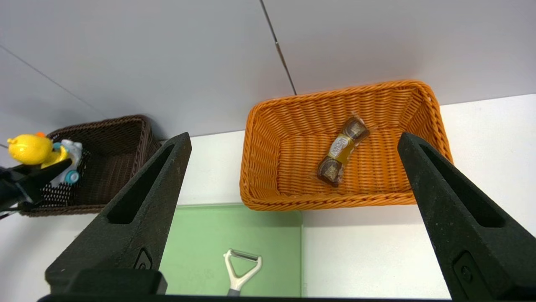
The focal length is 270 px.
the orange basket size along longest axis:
296 mm
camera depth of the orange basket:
471 mm
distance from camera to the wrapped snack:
438 mm
